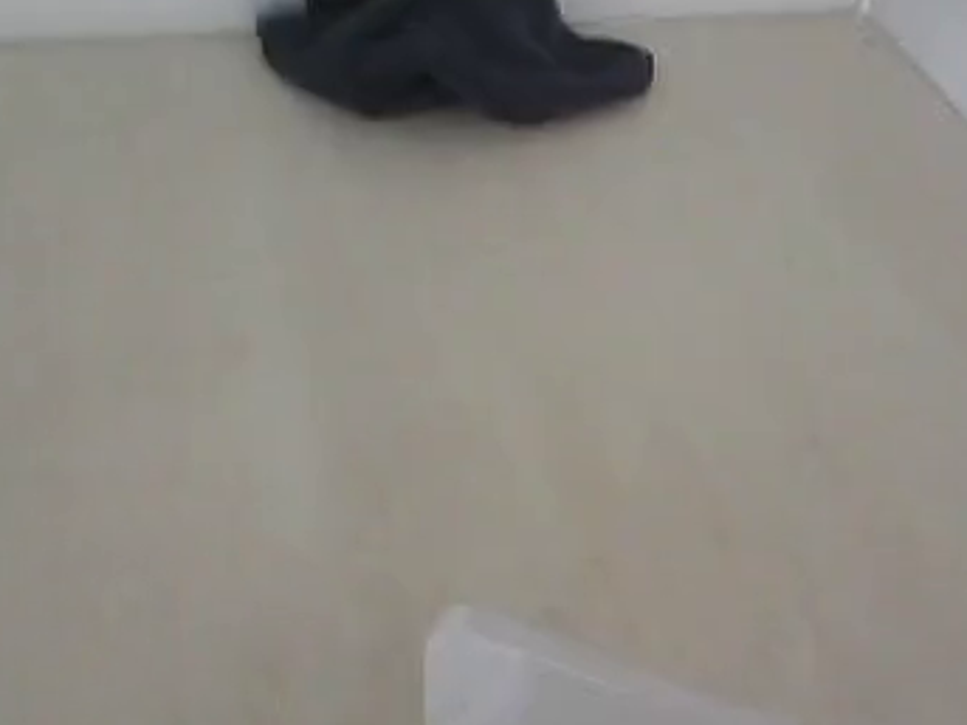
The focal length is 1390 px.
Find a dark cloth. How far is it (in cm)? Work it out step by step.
Location: (446, 29)
Edges: (261, 17), (653, 57)
Size in the image = √((653 − 261)² + (57 − 17)²) = 394 px
Actual size ≈ 22.5 cm
Distance from the camera = focal length × actual size ÷ size in the image = 1390 × 22.5 ÷ 394 = 79.4 cm
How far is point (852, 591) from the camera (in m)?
0.524
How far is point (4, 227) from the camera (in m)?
0.632
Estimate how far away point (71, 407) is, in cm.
54.8
